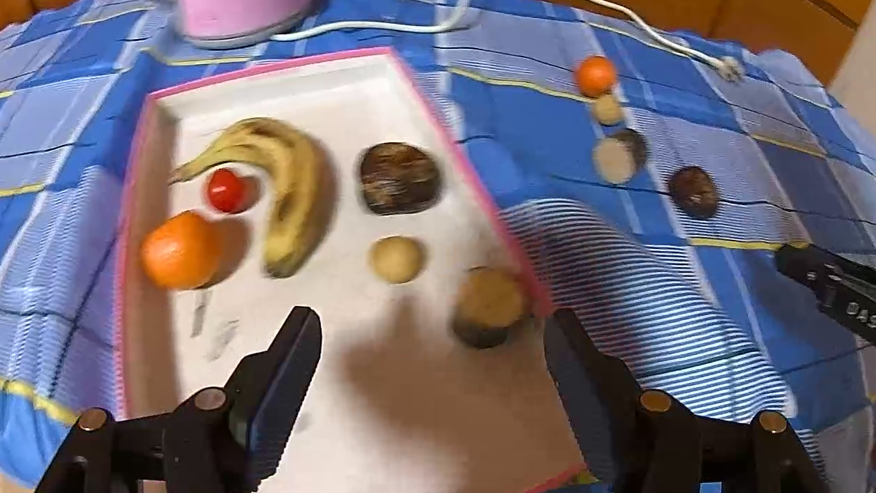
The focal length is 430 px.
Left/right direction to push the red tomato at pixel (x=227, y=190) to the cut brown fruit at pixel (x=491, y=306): right.
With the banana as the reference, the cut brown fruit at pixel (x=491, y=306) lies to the right in the picture.
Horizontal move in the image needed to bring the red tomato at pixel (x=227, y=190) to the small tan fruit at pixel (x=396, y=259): right.
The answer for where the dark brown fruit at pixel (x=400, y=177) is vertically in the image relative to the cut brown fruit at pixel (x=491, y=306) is up.
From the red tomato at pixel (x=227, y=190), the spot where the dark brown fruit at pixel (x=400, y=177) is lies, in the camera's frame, 9.6 cm right, 0.7 cm up and 1.3 cm forward.
